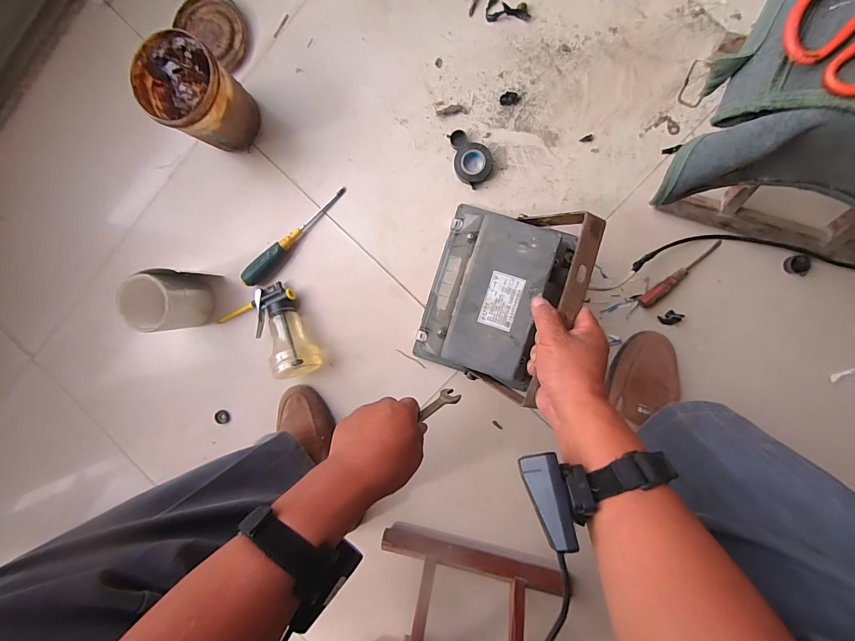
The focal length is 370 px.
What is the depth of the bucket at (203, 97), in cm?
56.9
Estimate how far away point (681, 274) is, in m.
0.550
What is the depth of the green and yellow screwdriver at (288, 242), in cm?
61.4
